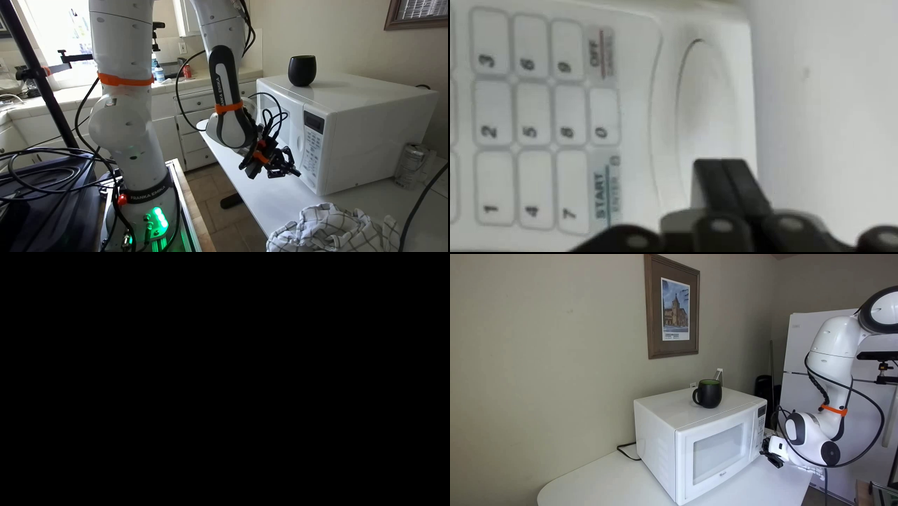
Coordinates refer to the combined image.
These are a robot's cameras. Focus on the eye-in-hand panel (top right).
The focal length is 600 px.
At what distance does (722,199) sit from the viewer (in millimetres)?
145

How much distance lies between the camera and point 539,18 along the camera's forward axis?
169mm

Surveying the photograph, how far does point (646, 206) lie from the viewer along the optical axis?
0.624 feet

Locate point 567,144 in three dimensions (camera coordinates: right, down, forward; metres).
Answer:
(-0.031, 0.005, 0.172)

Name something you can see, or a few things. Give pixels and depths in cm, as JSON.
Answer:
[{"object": "large rounded button", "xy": [708, 94], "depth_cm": 21.2}]

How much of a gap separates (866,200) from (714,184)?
0.087 m

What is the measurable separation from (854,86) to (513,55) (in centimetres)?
12.4

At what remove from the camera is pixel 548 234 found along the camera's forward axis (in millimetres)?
165

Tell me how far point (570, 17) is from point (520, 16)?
1.7cm

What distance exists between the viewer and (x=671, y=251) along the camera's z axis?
128 mm

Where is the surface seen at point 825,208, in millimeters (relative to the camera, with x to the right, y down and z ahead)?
(55, 31, 230)

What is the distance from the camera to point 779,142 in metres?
0.246

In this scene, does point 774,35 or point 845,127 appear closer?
point 845,127

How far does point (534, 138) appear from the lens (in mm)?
164

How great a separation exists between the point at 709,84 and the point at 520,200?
8.4 cm

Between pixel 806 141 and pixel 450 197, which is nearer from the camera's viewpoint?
pixel 450 197

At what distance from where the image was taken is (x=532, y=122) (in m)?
0.164

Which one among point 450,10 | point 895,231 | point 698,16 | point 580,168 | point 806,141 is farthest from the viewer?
point 806,141
